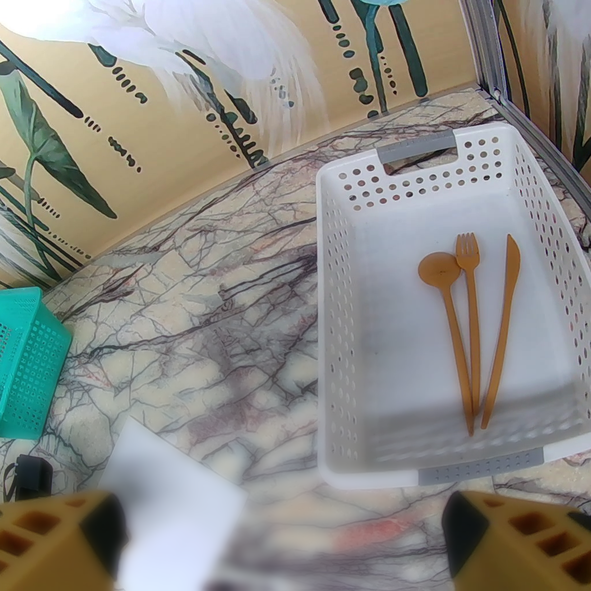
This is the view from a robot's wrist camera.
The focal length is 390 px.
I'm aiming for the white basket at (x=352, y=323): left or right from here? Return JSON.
{"estimate": "right"}
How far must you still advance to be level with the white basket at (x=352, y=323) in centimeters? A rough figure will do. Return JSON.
{"estimate_cm": 24}
